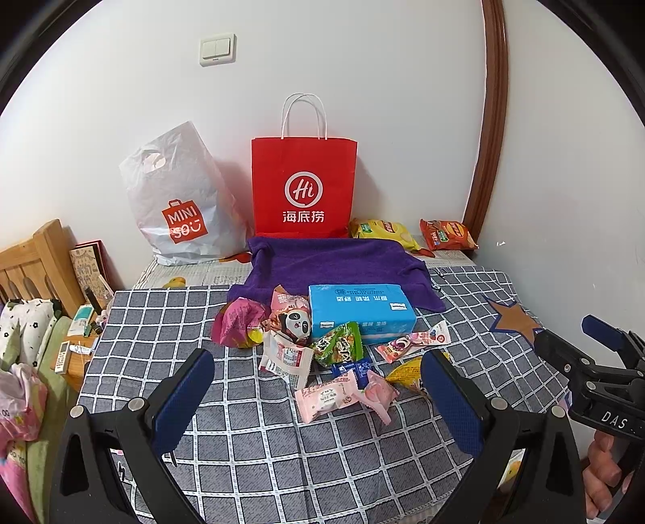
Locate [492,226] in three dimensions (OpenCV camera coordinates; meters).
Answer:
(0.578, -0.175, 0.658)

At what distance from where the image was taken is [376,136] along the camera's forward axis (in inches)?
22.33

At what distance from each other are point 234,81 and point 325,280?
52.5 centimetres

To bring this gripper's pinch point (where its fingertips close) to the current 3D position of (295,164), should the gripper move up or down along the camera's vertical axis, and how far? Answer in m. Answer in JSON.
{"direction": "up", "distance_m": 0.283}

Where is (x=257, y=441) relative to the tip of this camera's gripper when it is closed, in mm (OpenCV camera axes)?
(-67, 146, 99)

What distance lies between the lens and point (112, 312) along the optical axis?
354 mm

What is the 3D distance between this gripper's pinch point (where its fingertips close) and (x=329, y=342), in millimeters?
187

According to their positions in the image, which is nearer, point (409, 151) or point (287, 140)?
point (287, 140)

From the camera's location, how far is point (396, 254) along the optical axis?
568 mm

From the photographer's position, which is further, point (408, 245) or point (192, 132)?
point (408, 245)

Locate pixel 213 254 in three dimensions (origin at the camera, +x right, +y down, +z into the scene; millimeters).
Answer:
(-242, -60, 544)

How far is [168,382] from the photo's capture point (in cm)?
7.3

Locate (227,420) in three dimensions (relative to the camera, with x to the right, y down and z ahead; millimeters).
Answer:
(-108, 168, 248)

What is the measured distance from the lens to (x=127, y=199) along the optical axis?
1.779 feet

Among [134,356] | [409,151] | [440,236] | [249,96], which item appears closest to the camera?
[134,356]

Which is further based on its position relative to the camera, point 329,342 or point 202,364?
point 329,342

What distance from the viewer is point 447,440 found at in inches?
9.11

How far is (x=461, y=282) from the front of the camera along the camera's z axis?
1.731ft

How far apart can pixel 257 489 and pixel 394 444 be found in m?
0.162

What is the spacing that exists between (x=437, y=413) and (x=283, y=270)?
397mm

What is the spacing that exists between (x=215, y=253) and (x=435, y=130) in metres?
0.689

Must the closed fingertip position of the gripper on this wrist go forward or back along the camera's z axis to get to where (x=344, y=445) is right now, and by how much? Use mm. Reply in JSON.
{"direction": "forward", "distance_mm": 104}

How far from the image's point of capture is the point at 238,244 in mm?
568

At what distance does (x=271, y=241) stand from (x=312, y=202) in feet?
0.434

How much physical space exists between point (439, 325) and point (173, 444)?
388mm

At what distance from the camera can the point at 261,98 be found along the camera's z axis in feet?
1.535

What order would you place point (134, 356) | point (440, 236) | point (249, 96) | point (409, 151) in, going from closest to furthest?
point (134, 356) < point (249, 96) < point (409, 151) < point (440, 236)
